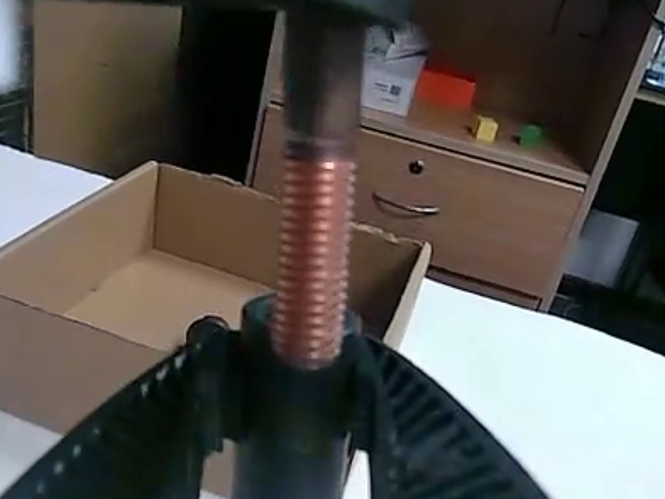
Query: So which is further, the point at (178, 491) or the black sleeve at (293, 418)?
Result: The black sleeve at (293, 418)
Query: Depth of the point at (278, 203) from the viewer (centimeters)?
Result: About 40.1 centimeters
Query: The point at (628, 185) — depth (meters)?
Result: About 1.847 meters
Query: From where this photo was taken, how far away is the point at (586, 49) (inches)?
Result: About 52.6 inches
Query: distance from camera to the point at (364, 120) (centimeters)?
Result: About 118.6 centimeters
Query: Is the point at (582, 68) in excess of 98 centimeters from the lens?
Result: Yes
